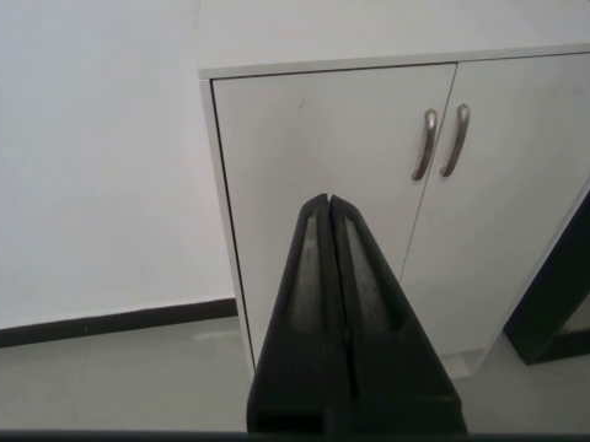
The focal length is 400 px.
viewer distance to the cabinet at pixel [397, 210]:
54 centimeters
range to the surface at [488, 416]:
92 centimeters
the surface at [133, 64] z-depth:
63 centimeters
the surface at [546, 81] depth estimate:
45 centimeters
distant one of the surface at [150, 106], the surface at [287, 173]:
The surface at [150, 106]
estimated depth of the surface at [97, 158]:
73 centimeters
